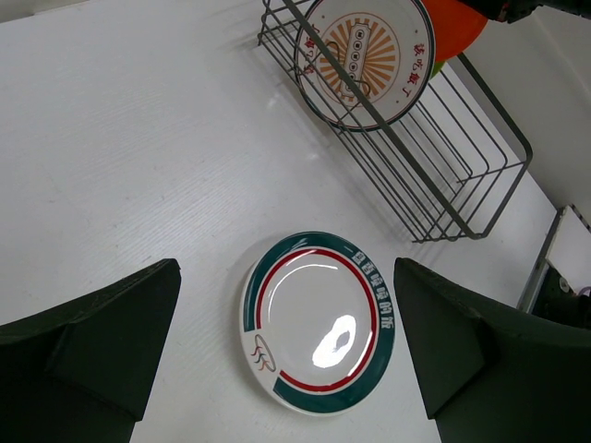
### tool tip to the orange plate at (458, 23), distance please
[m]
0.447 m

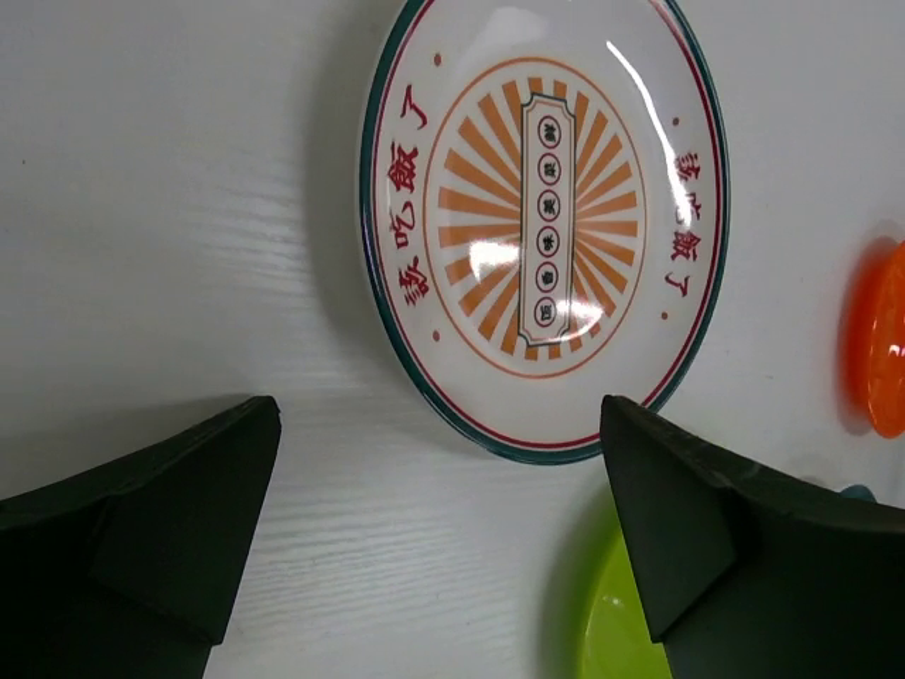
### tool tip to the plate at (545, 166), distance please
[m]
0.101 m

